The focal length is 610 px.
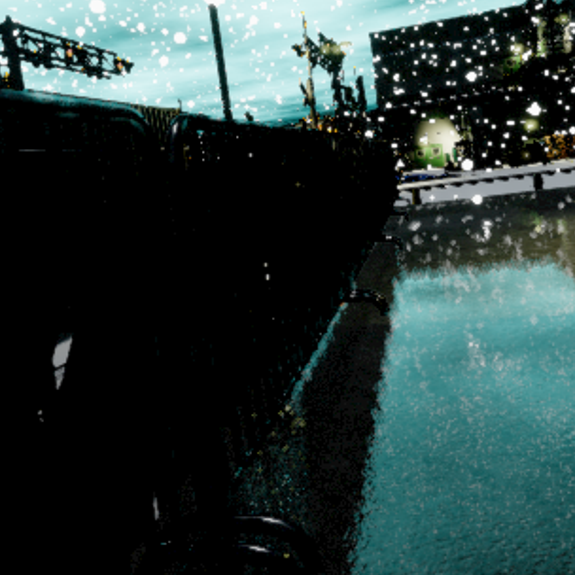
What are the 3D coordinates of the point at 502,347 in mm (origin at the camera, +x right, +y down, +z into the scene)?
(857, 224, 2489)

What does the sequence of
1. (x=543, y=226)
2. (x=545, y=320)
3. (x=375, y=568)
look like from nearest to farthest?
(x=375, y=568)
(x=545, y=320)
(x=543, y=226)

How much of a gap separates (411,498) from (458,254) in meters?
3.25

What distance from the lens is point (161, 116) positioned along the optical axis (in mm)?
14161

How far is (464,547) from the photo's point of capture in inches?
53.3

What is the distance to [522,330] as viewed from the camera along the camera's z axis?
2.66m

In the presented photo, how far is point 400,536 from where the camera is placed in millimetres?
1421

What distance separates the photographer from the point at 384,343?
2743 mm

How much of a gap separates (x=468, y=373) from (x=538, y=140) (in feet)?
155

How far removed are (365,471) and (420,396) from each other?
1.66 ft

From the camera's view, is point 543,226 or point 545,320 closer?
point 545,320

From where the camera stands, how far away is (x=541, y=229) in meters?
5.13

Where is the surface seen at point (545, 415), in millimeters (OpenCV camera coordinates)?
(763, 365, 1875)

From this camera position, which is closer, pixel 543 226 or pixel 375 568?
pixel 375 568

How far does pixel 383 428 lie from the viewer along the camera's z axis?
6.36ft

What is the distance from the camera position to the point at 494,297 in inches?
127

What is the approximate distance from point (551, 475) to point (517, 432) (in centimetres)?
24

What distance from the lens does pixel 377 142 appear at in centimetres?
608

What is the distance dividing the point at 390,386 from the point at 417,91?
6438cm

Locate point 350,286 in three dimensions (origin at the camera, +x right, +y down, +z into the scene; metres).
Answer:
(0.34, -0.02, 3.29)

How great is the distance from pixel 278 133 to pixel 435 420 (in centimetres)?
106

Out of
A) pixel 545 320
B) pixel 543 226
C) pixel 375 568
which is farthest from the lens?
pixel 543 226
